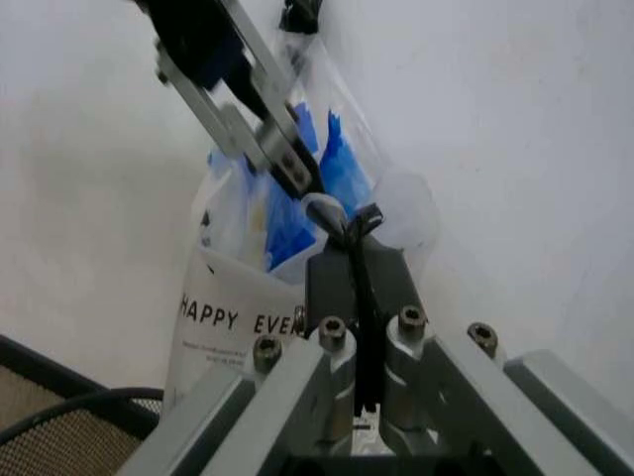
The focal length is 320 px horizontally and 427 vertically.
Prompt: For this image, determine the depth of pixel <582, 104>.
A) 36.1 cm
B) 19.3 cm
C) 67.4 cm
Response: A

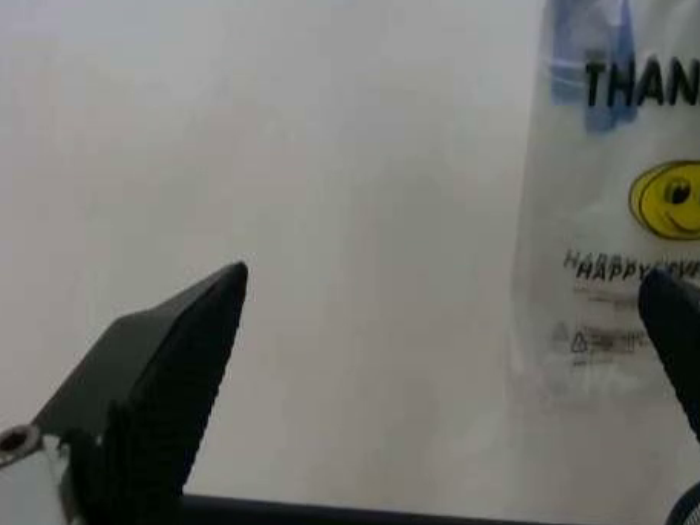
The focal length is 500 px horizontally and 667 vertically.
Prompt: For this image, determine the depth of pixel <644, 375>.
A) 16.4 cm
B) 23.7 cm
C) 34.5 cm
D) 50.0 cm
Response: D

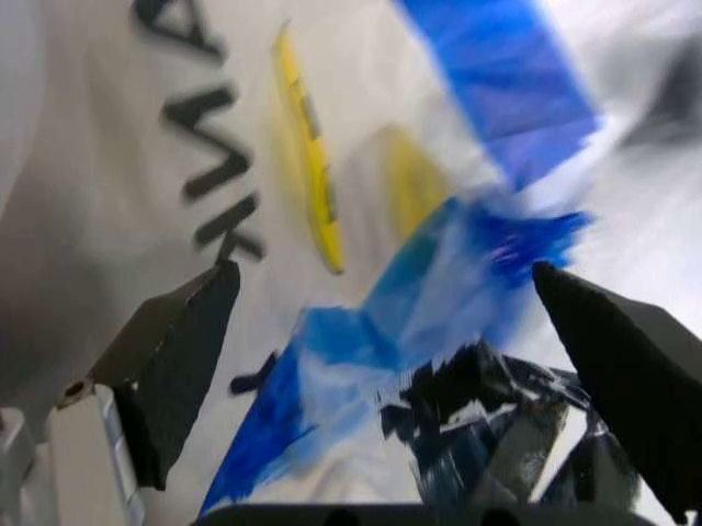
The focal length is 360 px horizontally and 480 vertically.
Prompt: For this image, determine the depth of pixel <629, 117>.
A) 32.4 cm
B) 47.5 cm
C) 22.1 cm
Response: C

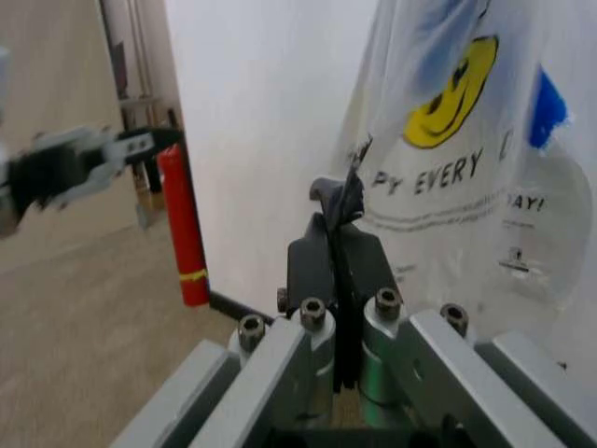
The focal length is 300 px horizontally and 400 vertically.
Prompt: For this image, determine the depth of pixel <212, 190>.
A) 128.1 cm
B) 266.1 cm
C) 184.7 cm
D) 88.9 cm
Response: D

